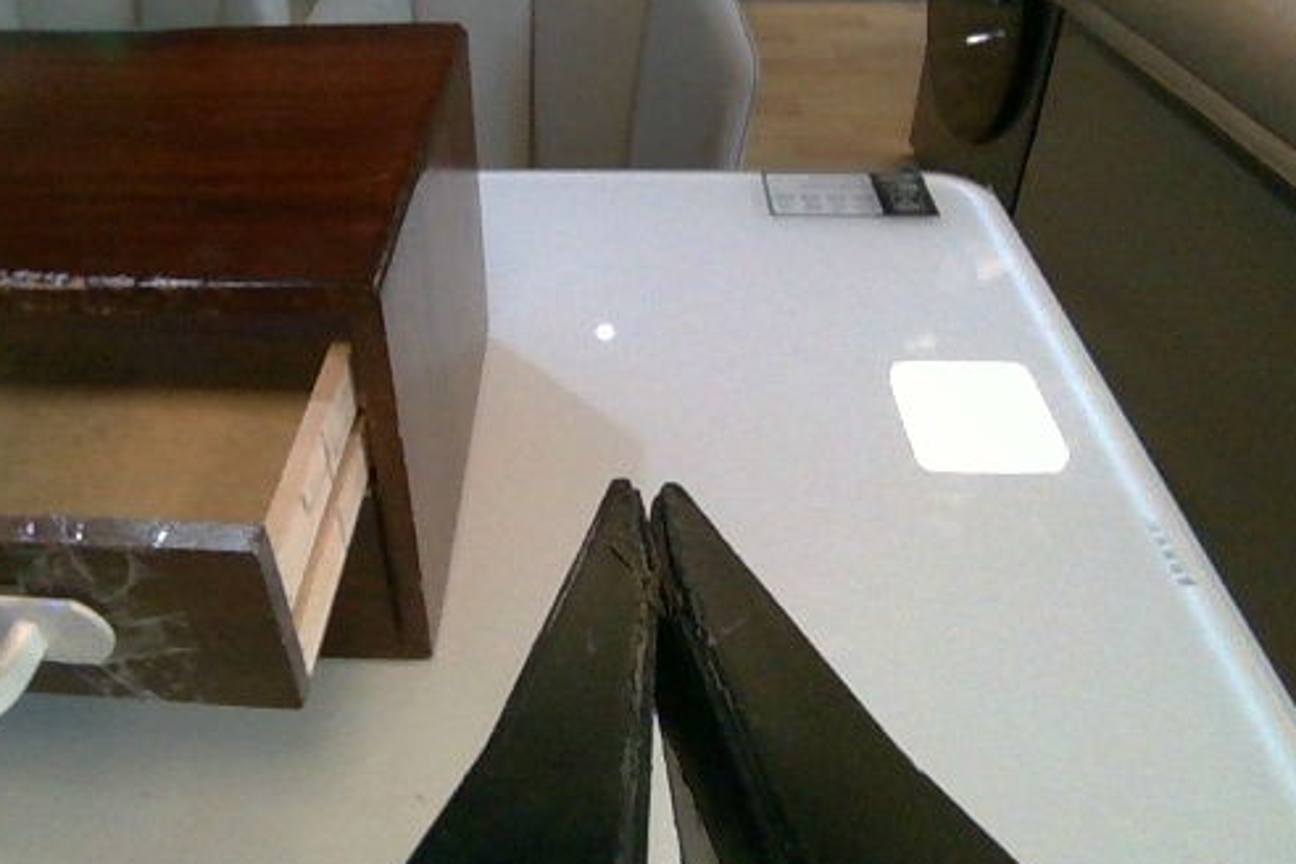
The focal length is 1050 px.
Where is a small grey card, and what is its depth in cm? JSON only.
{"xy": [794, 190], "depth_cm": 88.0}
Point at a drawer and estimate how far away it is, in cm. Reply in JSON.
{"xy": [154, 467], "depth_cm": 41.8}
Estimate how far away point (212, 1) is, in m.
1.201
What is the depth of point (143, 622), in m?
0.312
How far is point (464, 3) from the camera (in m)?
1.206
